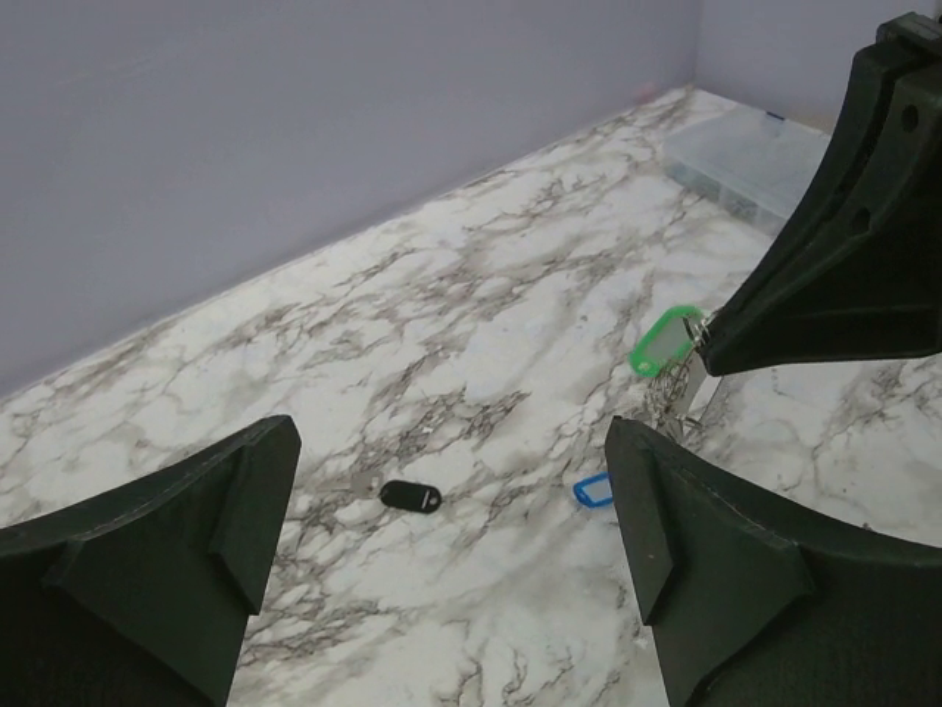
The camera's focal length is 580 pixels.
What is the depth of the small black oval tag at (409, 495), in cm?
45.4
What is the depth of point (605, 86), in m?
0.798
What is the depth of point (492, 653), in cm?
35.2
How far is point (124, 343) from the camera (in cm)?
60.1
